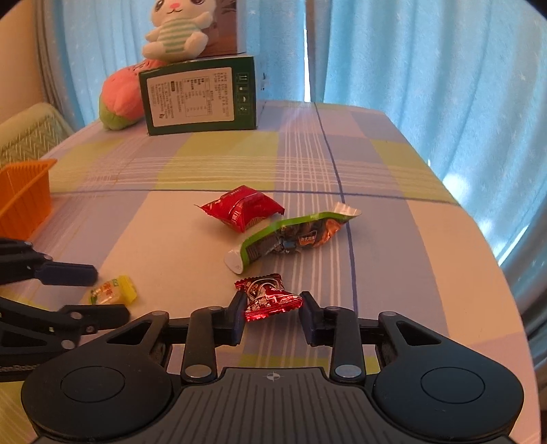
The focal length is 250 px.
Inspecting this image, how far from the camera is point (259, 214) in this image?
0.224m

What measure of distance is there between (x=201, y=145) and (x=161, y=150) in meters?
0.066

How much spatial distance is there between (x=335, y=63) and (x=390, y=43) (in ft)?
0.528

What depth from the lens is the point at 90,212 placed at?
0.256 metres

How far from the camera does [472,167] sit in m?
0.575

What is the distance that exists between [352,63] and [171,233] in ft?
2.079

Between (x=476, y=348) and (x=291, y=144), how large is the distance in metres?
0.341

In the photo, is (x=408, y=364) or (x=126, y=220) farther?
(x=126, y=220)

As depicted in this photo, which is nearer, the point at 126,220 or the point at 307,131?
the point at 126,220

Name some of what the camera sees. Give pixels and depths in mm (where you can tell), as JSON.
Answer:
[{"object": "green-edged snack pouch", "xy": [291, 239], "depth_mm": 193}, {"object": "red snack packet", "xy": [242, 210], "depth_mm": 210}, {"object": "plaid tablecloth", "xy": [393, 204], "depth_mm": 260}, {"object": "orange basket", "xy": [25, 194]}, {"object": "small dark red candy", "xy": [269, 297], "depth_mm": 136}, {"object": "green box", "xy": [202, 97], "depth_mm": 377}]

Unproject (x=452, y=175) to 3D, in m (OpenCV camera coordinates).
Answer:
(0.534, -0.146, 0.624)

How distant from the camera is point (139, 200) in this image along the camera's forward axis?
0.880 ft

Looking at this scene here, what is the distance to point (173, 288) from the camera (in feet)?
0.600

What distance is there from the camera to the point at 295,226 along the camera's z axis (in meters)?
0.191

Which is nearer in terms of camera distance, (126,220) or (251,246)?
(251,246)

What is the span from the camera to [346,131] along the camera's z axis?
421 mm

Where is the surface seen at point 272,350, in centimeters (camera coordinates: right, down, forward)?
(-0.1, 8.1, 14.8)

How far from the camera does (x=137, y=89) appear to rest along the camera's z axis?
1.363 feet
